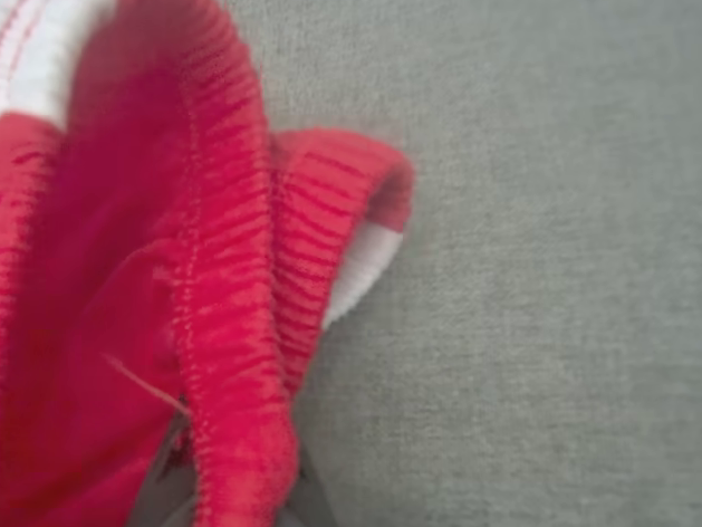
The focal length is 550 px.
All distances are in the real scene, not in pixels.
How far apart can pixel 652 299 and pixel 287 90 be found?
85mm

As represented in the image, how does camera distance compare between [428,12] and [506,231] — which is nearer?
[506,231]

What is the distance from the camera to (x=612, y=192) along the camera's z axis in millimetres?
105

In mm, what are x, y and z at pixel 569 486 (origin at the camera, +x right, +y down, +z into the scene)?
(31, 32, 86)

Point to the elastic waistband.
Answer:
(224, 348)

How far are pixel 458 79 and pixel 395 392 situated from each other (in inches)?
2.62

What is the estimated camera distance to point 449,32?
130mm

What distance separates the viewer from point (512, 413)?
0.092 metres

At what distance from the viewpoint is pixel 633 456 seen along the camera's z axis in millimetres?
87

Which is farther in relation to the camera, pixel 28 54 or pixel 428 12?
pixel 428 12

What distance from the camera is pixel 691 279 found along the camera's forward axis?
0.315 ft

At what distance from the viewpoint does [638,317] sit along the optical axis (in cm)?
9.5

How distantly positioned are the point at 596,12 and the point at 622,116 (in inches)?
1.05

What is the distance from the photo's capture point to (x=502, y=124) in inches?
4.55

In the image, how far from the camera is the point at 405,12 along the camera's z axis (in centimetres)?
13.6

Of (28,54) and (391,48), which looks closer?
(28,54)

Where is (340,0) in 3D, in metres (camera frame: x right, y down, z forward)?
(-0.003, -0.065, 0.144)
